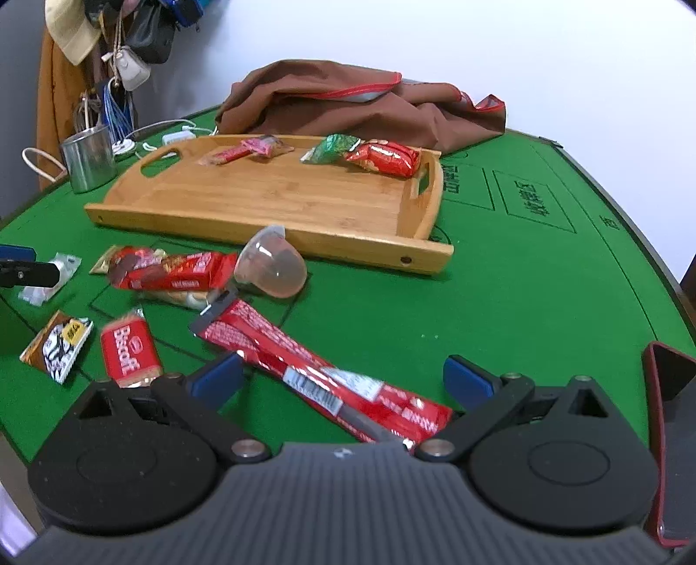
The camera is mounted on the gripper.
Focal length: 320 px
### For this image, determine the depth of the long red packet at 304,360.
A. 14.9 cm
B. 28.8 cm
A

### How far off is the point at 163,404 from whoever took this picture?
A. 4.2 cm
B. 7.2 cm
B

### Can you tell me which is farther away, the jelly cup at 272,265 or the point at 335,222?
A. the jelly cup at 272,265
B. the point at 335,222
B

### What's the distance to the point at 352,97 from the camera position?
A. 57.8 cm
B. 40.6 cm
B

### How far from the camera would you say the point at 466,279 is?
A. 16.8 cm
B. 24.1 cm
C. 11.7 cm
B

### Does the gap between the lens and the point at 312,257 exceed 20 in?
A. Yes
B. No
B

